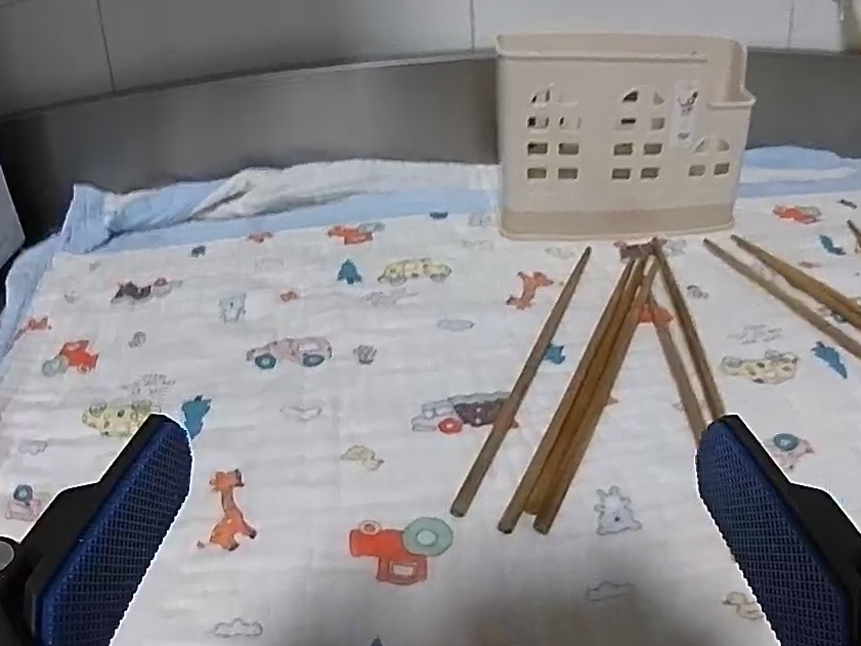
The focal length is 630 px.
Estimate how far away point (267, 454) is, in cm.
30.1
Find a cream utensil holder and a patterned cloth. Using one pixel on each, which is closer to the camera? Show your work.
Cream utensil holder: at (622, 140), depth ≈ 43.0 cm
Patterned cloth: at (336, 606), depth ≈ 22.6 cm
Compare the depths: 22.6 < 43.0
Closer: patterned cloth
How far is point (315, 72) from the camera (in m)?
0.504
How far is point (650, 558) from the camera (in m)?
0.238
